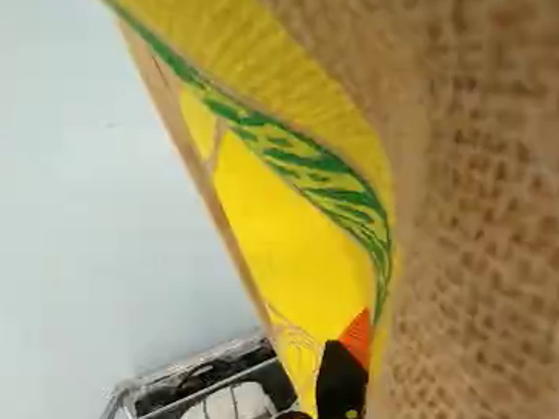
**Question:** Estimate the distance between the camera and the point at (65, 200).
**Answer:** about 1.053 meters

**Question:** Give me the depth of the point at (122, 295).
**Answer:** about 1.072 meters

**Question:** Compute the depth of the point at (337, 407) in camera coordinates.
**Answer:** about 0.118 meters

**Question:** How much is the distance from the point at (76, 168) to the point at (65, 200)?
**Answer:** about 0.082 meters

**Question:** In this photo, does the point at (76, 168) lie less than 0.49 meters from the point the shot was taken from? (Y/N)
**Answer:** N

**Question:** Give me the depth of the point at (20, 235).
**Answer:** about 1.039 meters

